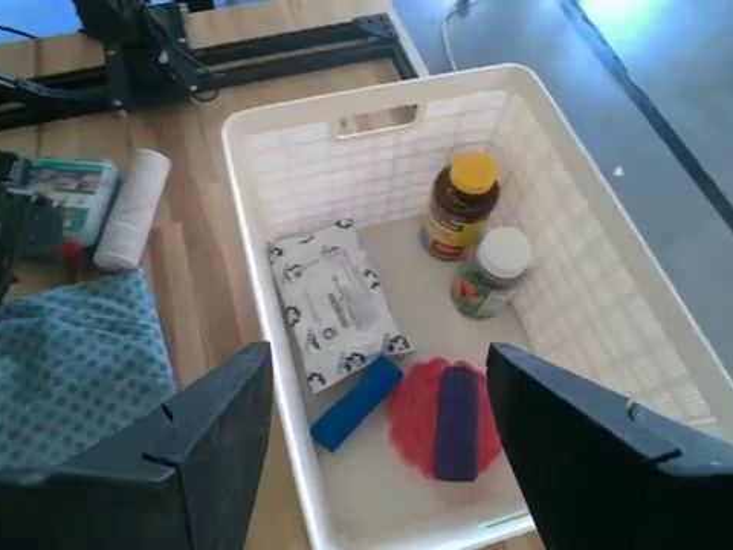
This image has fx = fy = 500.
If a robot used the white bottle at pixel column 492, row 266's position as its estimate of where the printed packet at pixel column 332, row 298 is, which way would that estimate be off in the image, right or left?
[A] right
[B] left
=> [A]
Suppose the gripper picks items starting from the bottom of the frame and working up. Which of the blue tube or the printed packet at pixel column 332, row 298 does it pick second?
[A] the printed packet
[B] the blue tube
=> [A]
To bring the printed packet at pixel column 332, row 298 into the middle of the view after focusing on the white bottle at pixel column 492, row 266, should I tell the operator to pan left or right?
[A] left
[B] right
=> [A]
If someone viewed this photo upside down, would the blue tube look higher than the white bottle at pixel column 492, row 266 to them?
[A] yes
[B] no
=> [A]
